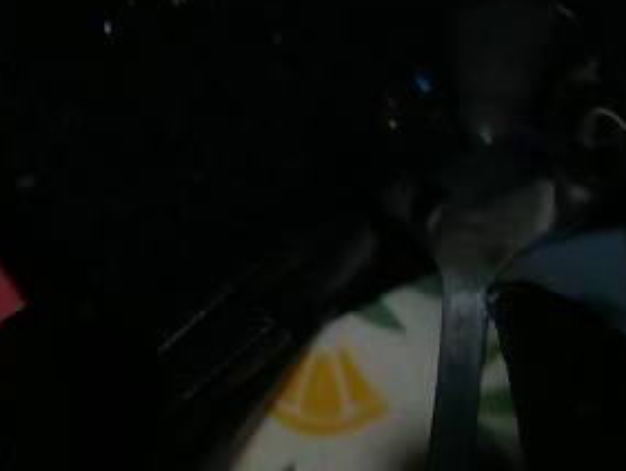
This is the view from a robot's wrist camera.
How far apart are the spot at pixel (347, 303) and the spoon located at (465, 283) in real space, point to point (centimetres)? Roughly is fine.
approx 2 cm
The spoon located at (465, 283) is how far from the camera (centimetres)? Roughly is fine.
Depth: 14 cm.
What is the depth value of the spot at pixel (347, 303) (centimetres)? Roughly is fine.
It's 14 cm away.
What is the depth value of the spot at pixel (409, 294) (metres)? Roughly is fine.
The spot at pixel (409, 294) sits about 0.14 m away.
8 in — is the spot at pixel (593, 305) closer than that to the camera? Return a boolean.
True
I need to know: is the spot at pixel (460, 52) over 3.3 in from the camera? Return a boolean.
True
